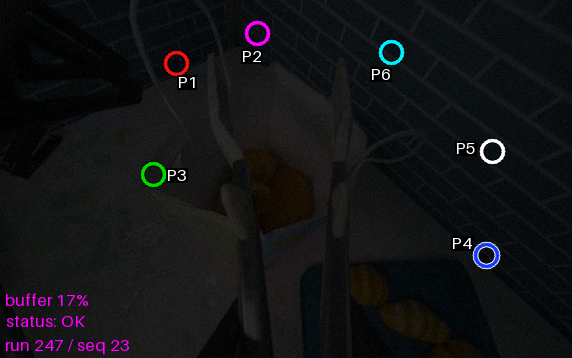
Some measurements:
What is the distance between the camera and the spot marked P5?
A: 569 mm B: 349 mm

B

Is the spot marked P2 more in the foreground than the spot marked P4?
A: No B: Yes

A

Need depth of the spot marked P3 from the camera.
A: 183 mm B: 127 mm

A

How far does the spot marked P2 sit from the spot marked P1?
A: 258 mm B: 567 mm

A

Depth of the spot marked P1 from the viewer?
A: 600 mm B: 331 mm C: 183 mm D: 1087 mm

A

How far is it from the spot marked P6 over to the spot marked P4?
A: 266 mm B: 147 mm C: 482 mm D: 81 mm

C

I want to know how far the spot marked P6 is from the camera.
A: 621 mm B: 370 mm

B

